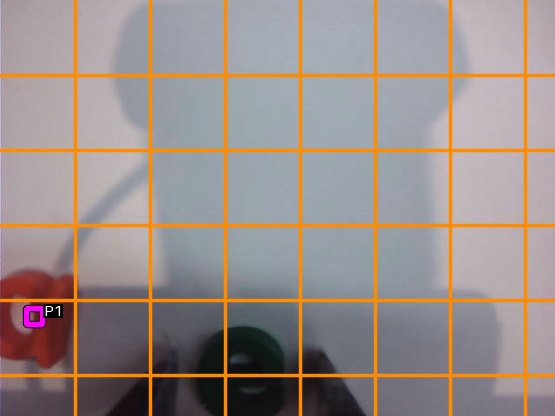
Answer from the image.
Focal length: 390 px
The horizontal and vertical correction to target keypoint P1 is 0.051 m left and 0.009 m up.
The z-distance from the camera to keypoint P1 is 0.096 m.
